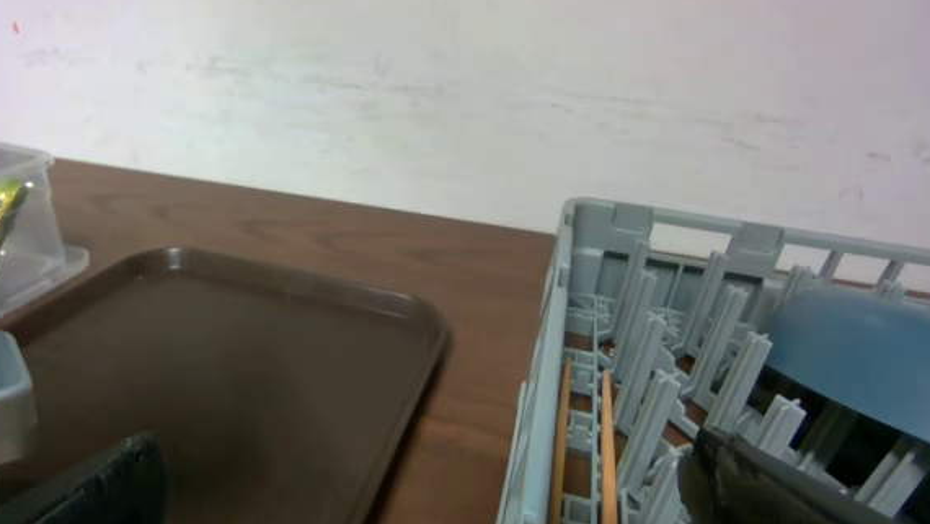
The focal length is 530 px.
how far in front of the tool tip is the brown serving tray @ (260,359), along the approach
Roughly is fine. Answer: 250 millimetres.
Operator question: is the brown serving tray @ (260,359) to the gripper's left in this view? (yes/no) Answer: Yes.
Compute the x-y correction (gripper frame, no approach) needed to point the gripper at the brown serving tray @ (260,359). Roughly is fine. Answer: 114 millimetres left; 137 millimetres down.
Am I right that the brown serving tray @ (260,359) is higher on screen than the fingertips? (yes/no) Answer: Yes.
